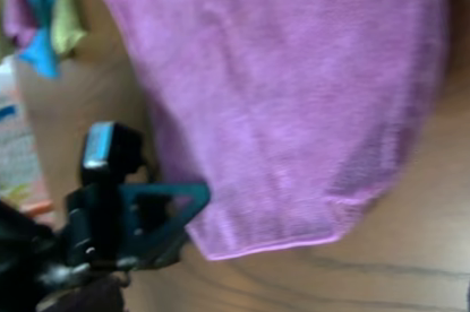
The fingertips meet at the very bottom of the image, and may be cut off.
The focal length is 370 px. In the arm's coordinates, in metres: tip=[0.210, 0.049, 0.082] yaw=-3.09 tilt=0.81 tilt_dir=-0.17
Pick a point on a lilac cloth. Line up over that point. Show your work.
Lilac cloth: pixel (287, 52)
Where the gripper would land: (447, 204)
Offset right in the picture ≈ -0.099 m
Offset up in the picture ≈ 0.065 m
Picture right, in the arm's axes = (cos(yaw), sin(yaw)) = (cos(-3.09), sin(-3.09)) = (-0.999, -0.052)
Picture up, in the arm's axes = (-sin(yaw), cos(yaw)) = (0.052, -0.999)
Move = offset right × picture right + offset up × picture up = -0.099 × (-0.999, -0.052) + 0.065 × (0.052, -0.999) = (0.102, -0.060) m
Target = tip + move = (0.210, 0.049) + (0.102, -0.060) = (0.312, -0.011) m
Length of the move = √(0.102² + (-0.060)²) = 0.118 m
Lined up before the move (within 0.02 m)? 0.118 ≥ 0.02, so no
